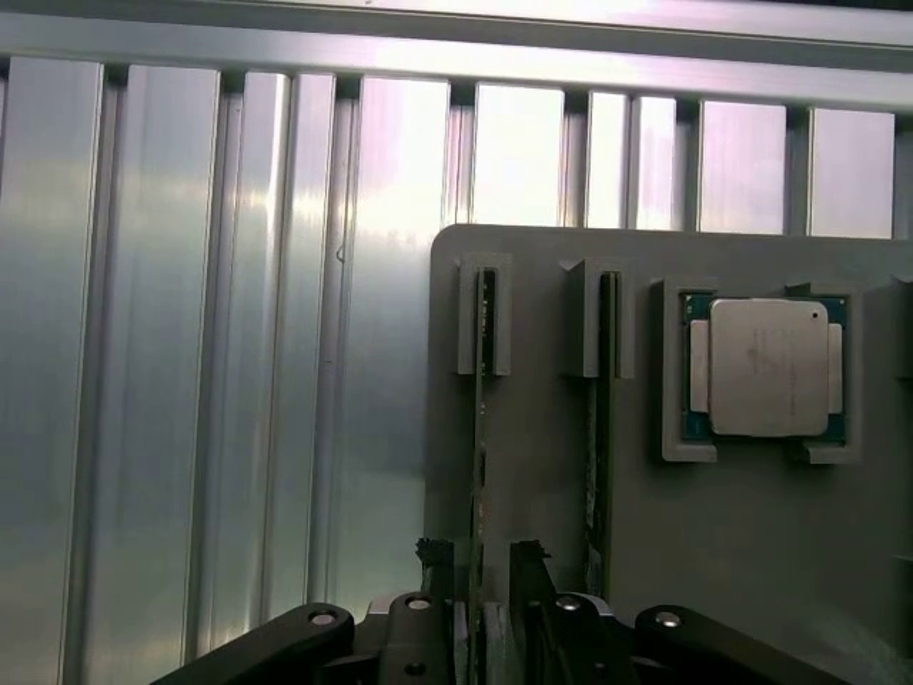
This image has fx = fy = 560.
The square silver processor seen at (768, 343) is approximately 3.8 centimetres in width.
